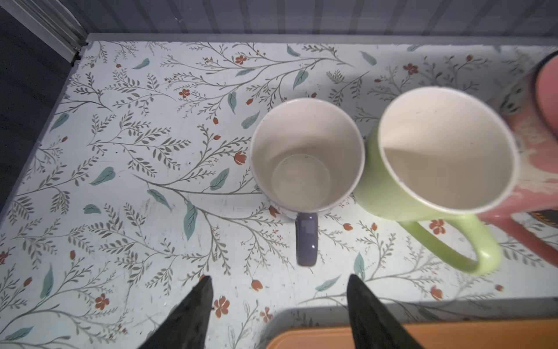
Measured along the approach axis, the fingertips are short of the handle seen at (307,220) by 52 mm.
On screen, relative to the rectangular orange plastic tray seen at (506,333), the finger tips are higher.
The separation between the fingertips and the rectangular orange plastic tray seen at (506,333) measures 229 mm.
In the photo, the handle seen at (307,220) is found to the right of the gripper.
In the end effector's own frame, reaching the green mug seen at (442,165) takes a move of 138 mm right, 21 mm up and 86 mm forward.
